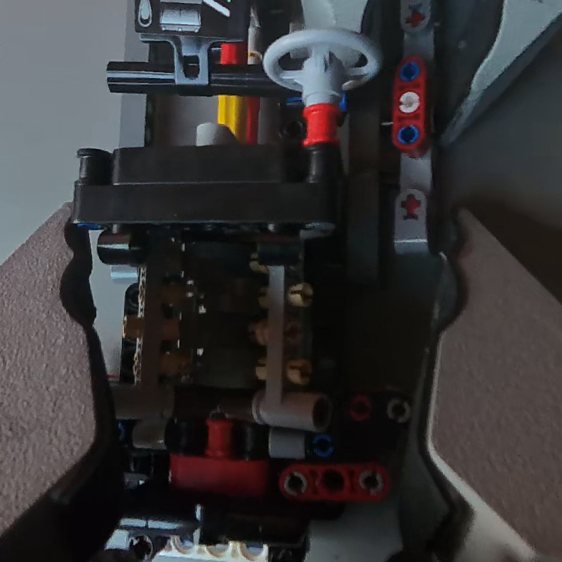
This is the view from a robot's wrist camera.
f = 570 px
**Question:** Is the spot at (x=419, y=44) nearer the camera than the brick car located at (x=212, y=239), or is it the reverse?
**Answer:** The brick car located at (x=212, y=239).

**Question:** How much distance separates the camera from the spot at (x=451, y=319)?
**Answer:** 98 millimeters.

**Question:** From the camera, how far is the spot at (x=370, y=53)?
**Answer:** 112 millimeters.

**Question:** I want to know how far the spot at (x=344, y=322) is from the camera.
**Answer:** 141 millimeters.

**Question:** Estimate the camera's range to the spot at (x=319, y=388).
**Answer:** 134 millimeters.

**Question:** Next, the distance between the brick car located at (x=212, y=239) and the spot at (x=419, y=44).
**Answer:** 76 millimeters.

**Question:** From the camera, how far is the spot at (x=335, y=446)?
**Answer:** 128 millimeters.

